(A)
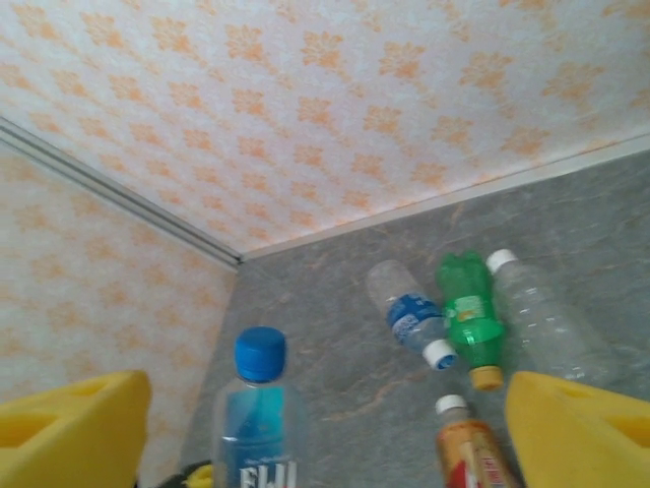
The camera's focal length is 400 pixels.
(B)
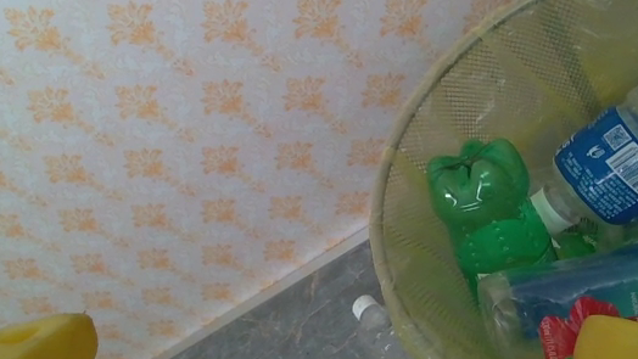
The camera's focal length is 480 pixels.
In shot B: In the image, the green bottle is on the right.
